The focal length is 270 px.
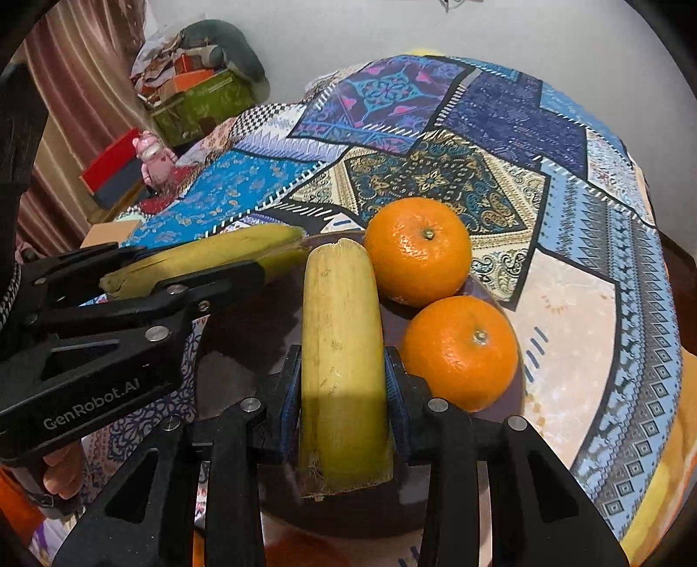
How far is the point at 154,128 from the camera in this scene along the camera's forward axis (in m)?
1.070

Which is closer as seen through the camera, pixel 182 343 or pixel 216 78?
pixel 182 343

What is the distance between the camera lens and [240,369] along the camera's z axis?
0.483 ft

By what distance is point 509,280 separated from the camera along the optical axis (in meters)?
0.179

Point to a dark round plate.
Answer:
[244,340]

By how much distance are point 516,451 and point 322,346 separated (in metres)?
0.074

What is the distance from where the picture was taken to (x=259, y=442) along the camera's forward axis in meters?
0.064

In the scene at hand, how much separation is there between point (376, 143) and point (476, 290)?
229 millimetres

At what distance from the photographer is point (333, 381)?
88 millimetres

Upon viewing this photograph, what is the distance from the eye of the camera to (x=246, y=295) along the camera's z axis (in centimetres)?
11.7

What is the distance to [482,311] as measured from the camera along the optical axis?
120 mm

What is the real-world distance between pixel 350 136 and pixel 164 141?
1.511m

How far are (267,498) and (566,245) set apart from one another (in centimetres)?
29.4

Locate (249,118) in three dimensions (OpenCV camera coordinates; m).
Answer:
(-0.291, -0.546, 0.699)

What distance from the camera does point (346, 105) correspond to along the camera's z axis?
344 mm

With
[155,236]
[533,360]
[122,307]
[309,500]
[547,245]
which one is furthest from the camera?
[155,236]

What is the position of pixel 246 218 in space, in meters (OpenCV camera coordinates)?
(-0.089, -0.067, 0.237)

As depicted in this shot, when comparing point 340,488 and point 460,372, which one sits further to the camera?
point 460,372
